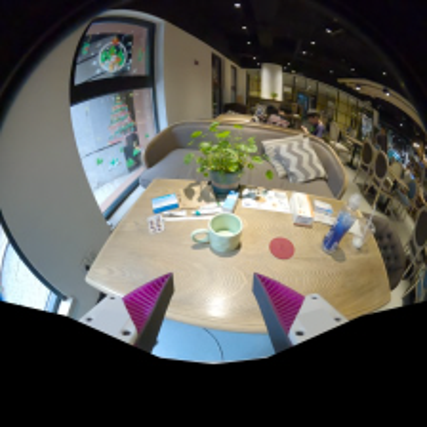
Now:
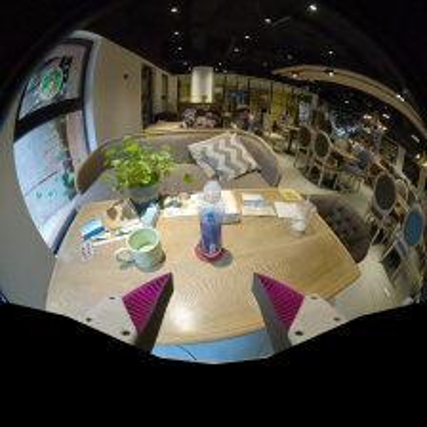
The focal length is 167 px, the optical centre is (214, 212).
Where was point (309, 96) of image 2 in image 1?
[371, 111]
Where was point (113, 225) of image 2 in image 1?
[189, 205]
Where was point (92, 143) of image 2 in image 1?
[162, 122]
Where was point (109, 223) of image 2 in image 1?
[185, 202]
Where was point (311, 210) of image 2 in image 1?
[370, 230]
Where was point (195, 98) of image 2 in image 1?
[265, 94]
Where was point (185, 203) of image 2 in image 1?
[263, 197]
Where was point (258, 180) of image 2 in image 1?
[324, 188]
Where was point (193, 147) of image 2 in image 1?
[267, 144]
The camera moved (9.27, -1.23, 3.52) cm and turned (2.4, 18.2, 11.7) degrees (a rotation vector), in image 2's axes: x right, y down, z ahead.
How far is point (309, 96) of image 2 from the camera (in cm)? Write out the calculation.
Same point in image 1: (371, 111)
Lens distortion: too large to triangulate
Depth ≈ 477.7 cm
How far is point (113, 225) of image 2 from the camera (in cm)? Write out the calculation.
Same point in image 1: (189, 205)
Lens distortion: too large to triangulate
Depth ≈ 57.0 cm
